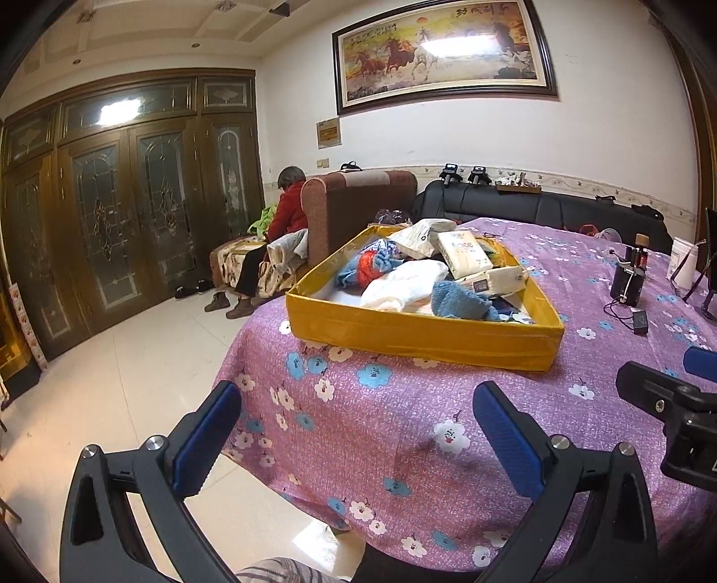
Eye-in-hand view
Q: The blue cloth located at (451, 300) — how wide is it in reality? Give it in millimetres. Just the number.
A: 22
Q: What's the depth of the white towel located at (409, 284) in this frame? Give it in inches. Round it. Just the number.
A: 10
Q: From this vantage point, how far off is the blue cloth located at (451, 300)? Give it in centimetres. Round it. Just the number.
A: 19
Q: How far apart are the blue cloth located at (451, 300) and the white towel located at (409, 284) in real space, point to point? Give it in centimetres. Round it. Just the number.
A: 7
